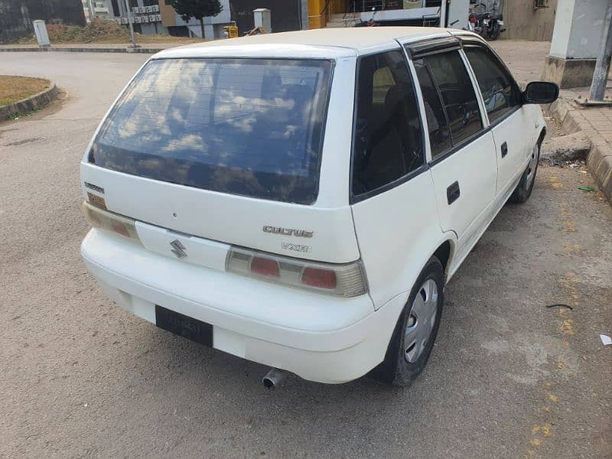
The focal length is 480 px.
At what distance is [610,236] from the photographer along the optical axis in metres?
4.20

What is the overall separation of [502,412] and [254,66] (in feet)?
6.88

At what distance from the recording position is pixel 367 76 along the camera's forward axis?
2146 mm

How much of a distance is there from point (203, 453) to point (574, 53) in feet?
32.4

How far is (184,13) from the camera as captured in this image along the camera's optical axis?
30.3 meters

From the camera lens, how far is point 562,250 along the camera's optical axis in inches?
157

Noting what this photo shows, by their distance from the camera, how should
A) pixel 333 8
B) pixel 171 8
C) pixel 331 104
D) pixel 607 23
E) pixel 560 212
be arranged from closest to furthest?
pixel 331 104 < pixel 560 212 < pixel 607 23 < pixel 333 8 < pixel 171 8

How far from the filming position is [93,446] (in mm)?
2291

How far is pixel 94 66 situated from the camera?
18.1 m

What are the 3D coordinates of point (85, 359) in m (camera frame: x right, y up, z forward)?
(-1.31, -0.77, 2.86)

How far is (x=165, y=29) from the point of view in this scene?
127ft

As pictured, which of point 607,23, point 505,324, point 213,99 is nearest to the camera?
point 213,99

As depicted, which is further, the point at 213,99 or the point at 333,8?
the point at 333,8

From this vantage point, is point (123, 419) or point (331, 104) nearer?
point (331, 104)

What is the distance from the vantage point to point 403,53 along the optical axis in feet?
7.97

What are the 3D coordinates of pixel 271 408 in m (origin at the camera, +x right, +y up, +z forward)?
(-0.18, -0.93, 2.49)

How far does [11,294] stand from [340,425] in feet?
8.82

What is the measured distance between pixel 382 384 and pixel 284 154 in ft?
4.50

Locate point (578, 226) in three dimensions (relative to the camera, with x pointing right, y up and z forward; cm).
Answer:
(250, 2, 441)

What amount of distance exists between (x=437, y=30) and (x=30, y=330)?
3.29m

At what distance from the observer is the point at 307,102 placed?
2.07 meters

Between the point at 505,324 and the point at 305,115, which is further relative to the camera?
the point at 505,324

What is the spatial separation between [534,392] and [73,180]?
5455 mm
